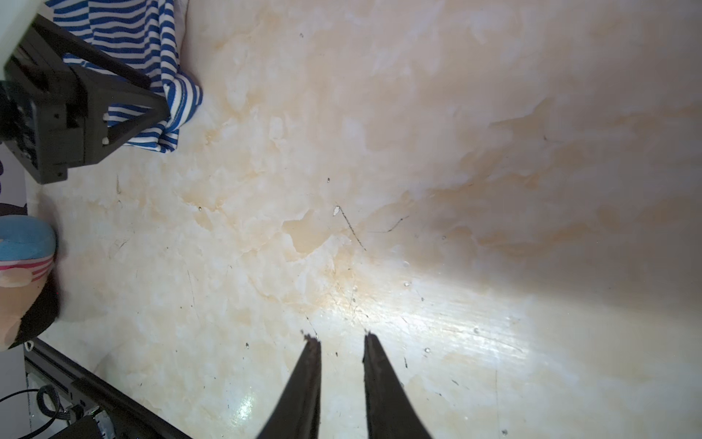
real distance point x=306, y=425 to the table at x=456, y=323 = 11.3 centimeters.
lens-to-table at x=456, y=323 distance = 14.5 centimeters.
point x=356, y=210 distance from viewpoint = 16.7 centimeters.
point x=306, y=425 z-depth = 6.3 centimeters.
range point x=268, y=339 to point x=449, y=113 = 20.7 centimeters.
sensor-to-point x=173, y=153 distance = 24.3 centimeters.
